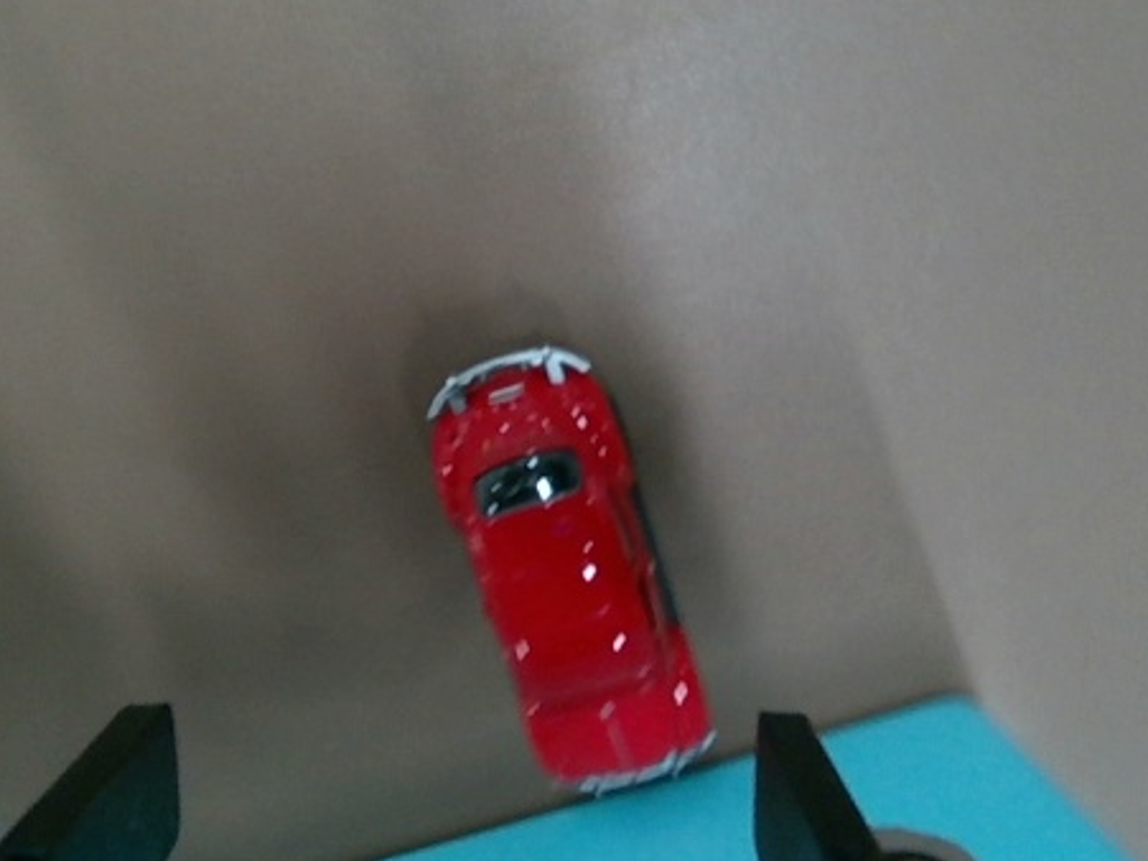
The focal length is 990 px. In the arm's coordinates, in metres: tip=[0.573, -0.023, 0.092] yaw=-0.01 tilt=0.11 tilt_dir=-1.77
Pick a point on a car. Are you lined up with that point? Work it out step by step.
Car: pixel (530, 457)
Going straight down, the gripper lands at: (495, 588)
Gap right in the image ≈ 0.008 m
Gap up in the image ≈ 0.030 m
Image right, in the arm's axes = (cos(yaw), sin(yaw)) = (cos(-0.01), sin(-0.01)) = (1.000, -0.010)
Image up, in the arm's axes = (-sin(yaw), cos(yaw)) = (0.010, 1.000)
Move = gap right · image right + gap up · image up = 0.008 · (1.000, -0.010) + 0.030 · (0.010, 1.000) = (0.008, 0.030) m
Target = tip + move = (0.573, -0.023) + (0.008, 0.030) = (0.581, 0.007) m
Length of the move = √(0.008² + 0.030²) = 0.031 m
Lined up (within 0.02 m)? 0.031 ≥ 0.02, so no
